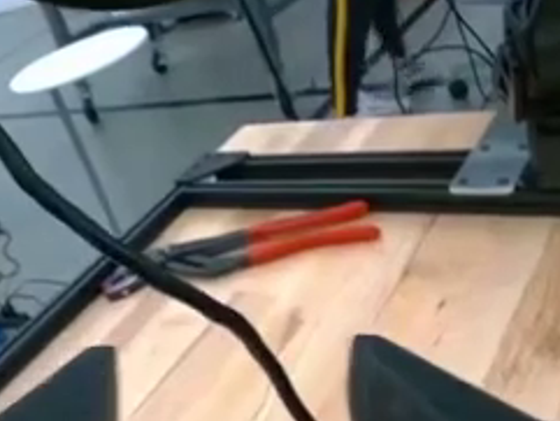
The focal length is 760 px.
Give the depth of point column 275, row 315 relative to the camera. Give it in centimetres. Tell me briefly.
Estimated at 60.2 cm.

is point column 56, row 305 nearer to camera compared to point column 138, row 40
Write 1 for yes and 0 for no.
1

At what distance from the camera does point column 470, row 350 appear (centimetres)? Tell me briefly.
About 51.2 cm.

